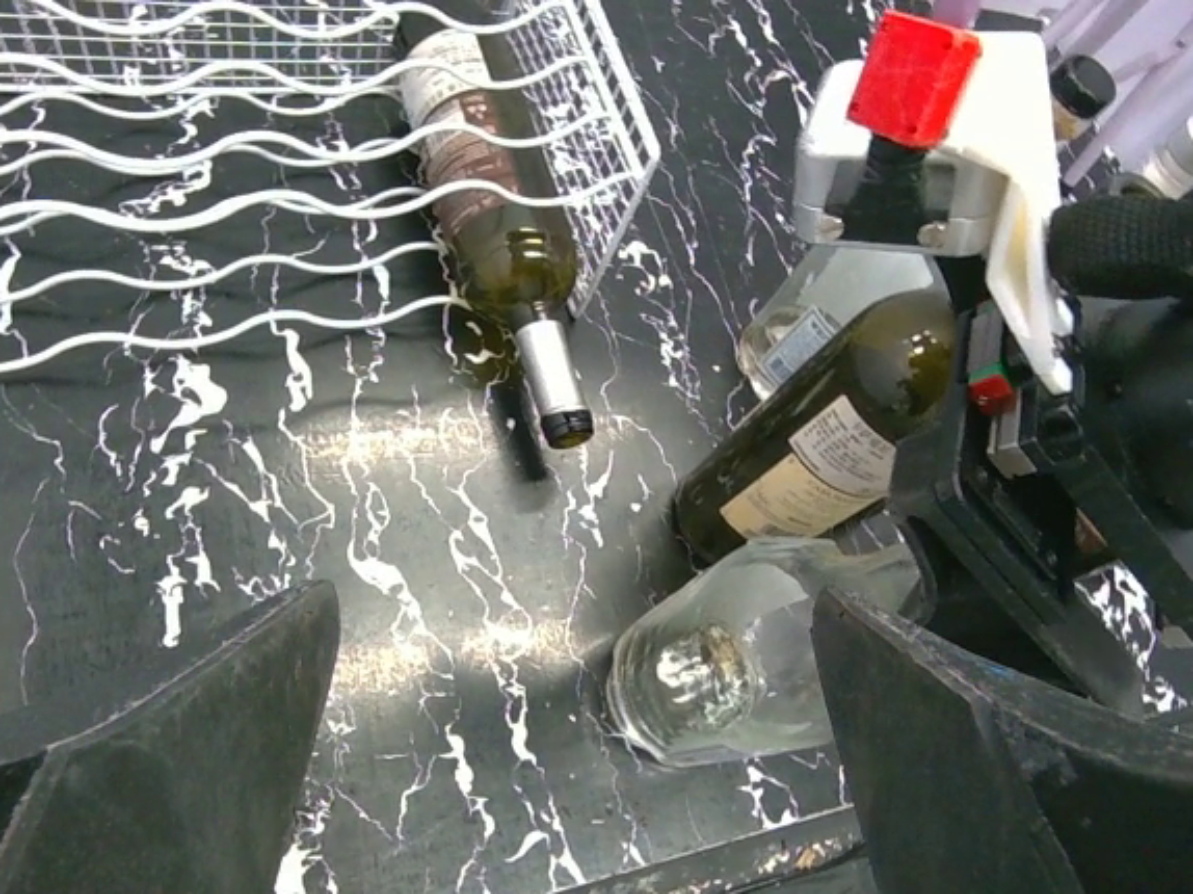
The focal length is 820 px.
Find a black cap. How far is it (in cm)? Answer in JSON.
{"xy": [1083, 84], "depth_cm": 34.9}
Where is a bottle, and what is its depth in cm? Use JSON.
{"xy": [805, 462], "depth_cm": 38.1}
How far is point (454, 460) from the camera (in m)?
0.473
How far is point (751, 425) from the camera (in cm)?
42.4
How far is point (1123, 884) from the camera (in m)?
0.066
